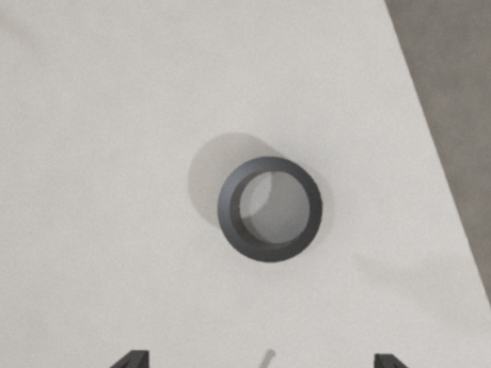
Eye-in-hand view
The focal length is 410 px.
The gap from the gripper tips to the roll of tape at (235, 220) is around 11.1 inches.
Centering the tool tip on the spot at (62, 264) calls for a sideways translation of 9.0 inches to the left.
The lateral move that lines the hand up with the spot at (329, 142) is 2.7 inches to the right.
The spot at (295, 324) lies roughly 12.4 inches from the fingertips.
